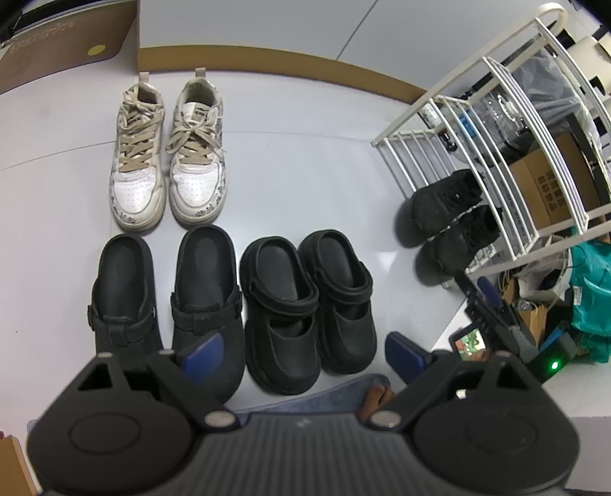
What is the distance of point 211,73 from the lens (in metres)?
0.560

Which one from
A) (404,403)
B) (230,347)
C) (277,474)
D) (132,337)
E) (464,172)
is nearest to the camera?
(277,474)

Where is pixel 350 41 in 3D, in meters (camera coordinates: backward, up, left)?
(-0.526, 0.571, -0.118)

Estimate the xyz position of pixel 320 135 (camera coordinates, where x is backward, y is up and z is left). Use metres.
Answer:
(-0.631, 0.326, -0.041)

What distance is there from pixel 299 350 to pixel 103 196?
453 millimetres

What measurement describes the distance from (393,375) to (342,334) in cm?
20.5

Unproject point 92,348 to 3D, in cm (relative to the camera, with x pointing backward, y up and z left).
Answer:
(-36.4, -13.2, 35.2)

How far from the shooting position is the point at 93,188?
1.359 feet

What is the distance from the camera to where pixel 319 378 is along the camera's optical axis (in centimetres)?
50.0

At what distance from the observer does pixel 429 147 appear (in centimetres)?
78.9

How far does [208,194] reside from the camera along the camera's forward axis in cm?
44.4

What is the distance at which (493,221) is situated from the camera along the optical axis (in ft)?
1.888

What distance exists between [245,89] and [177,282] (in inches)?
19.68

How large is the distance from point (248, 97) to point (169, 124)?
0.671ft

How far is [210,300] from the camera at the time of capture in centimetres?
41.8

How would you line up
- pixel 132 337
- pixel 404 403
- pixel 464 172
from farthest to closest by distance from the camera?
pixel 464 172 > pixel 132 337 > pixel 404 403

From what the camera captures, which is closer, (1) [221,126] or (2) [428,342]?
(1) [221,126]

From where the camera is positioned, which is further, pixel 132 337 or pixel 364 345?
pixel 364 345

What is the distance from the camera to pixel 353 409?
1.665 feet

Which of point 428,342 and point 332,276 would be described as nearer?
point 332,276

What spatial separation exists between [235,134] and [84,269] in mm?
408

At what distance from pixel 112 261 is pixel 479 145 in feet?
3.538

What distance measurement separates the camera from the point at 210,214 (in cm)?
45.3
